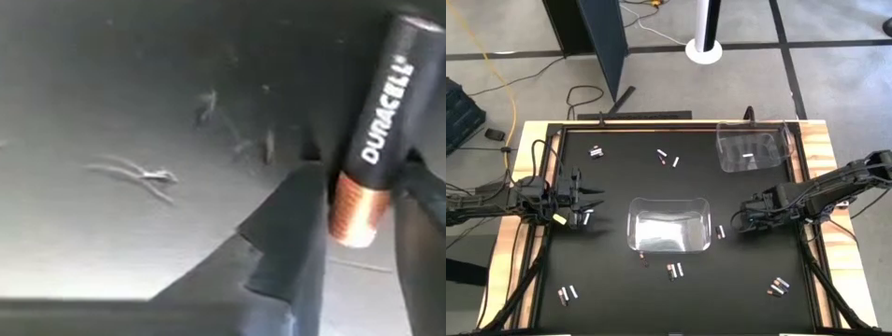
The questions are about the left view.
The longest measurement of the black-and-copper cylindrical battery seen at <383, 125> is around 44 mm.
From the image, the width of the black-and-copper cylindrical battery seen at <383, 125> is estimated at 10 mm.
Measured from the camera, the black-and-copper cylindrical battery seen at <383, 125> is 95 mm away.
